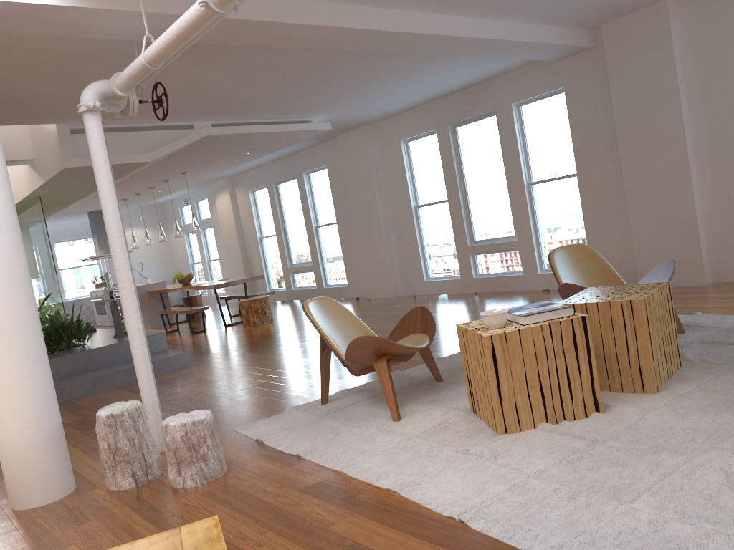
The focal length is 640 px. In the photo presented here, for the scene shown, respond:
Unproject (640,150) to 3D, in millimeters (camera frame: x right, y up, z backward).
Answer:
(2821, 1283, -6558)

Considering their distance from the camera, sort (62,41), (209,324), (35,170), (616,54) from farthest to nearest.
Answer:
(209,324) > (35,170) > (616,54) > (62,41)

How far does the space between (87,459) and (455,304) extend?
5.03 metres

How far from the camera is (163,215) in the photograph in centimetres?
1660

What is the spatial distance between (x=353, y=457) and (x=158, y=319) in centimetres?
959

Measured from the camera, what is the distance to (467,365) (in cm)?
350

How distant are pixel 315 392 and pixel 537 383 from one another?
2059mm

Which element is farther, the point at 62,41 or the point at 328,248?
the point at 328,248

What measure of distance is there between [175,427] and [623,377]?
94.3 inches

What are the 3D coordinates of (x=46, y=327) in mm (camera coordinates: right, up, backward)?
(-3724, -612, -7380)

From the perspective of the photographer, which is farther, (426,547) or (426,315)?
(426,315)

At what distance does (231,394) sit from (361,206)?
217 inches

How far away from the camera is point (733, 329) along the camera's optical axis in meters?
4.35

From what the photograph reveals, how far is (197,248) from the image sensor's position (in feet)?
51.8

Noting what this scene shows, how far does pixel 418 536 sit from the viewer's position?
2.32 m

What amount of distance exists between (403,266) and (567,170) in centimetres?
317

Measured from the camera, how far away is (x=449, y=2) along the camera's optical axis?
200 inches

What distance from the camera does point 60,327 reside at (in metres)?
7.30

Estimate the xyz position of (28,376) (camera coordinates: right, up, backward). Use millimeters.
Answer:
(-1777, -532, -3335)

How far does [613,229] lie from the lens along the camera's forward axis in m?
7.08

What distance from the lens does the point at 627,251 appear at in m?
7.00

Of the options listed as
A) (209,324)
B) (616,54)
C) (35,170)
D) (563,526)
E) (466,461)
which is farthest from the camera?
(209,324)
